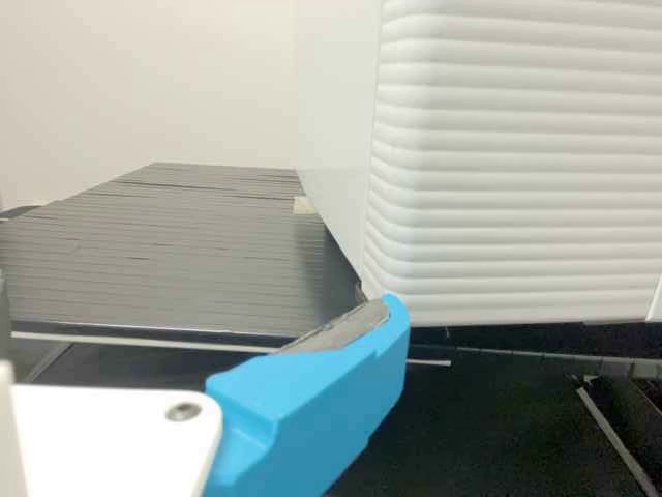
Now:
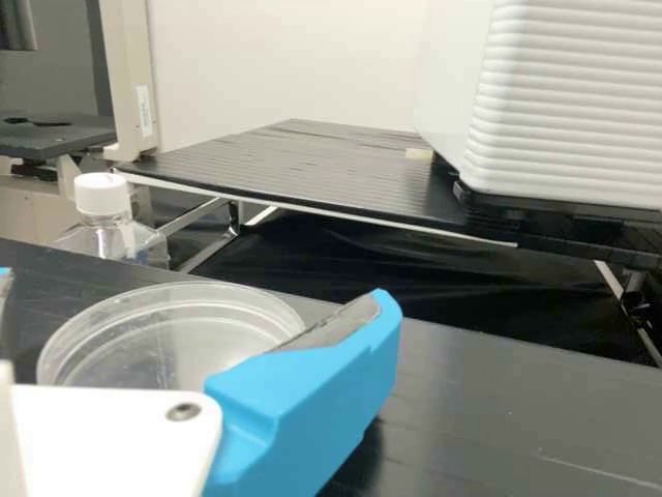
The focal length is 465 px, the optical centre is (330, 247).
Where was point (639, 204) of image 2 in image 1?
[618, 320]
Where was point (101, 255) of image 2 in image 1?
out of view
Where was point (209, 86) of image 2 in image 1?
[52, 125]
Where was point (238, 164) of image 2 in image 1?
[51, 260]
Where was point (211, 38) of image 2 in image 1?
[48, 69]
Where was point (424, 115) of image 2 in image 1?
[309, 166]
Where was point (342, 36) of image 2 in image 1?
[209, 62]
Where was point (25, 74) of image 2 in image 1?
out of view
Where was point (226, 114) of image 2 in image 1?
[77, 157]
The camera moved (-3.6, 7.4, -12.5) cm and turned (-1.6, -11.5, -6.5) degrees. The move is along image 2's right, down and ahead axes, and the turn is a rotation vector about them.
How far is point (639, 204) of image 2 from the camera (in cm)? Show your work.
Match in image 1: (618, 320)
Lens distortion: small
Corrected for the turn = (618, 320) rotated by (1.6, 11.5, 6.5) degrees = (753, 361)
Disparity in y = 361 - 204 = 157 px
Pixels from centre = 361 - 247 = 114 px
Depth = (focal length * move down - pixels from centre * move ahead) / disparity = (465 * 7.4 - 114 * (-12.5)) / 157 = (3441 - (-1425)) / 157 = 4866 / 157 = 31.0 cm
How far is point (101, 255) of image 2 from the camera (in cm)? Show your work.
Match in image 1: out of view, so can't triangulate
Depth by eye: about 39.1 cm
